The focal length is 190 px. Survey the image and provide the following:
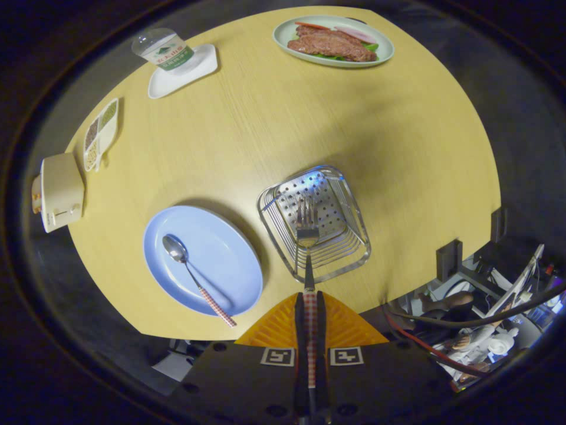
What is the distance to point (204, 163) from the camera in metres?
0.256

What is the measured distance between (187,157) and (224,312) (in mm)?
274

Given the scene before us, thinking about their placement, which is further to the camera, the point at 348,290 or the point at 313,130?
the point at 348,290

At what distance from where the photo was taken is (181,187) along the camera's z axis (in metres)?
0.265

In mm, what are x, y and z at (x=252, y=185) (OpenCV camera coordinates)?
(-42, -42, 258)

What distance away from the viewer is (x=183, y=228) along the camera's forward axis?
268 mm

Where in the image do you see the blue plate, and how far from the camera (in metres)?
(227,242), 0.268 metres

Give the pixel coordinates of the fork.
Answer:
(306, 226)

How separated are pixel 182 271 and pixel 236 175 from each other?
0.672ft

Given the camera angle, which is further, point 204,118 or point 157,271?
point 157,271

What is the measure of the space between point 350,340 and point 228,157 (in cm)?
26.5

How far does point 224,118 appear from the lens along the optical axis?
0.241 meters

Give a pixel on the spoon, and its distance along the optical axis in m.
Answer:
(186,265), 0.280 m

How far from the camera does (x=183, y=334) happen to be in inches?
13.55

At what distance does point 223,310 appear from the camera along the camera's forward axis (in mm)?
285

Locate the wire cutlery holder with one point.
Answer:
[344, 260]

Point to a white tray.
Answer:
[190,77]

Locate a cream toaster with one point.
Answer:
(58, 192)

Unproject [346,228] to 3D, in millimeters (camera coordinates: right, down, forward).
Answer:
(87, 25, 255)

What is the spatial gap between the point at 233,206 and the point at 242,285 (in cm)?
13.9

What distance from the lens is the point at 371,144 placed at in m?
0.232

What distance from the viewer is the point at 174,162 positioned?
0.844 feet
